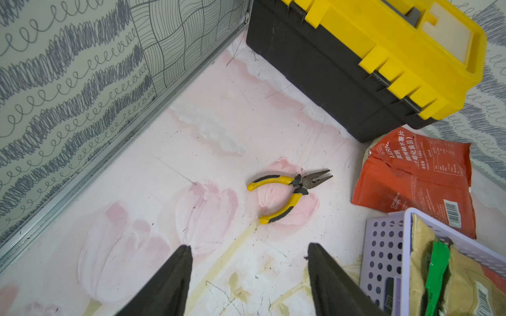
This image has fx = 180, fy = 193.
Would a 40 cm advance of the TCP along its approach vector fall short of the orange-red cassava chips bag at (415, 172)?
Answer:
No.
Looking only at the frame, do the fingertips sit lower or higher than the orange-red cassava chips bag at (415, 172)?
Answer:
In the frame, the fingertips appear lower than the orange-red cassava chips bag at (415, 172).
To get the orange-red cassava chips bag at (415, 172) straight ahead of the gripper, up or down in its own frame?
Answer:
Move the gripper down.
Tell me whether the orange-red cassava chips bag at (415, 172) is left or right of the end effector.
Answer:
Should be right.
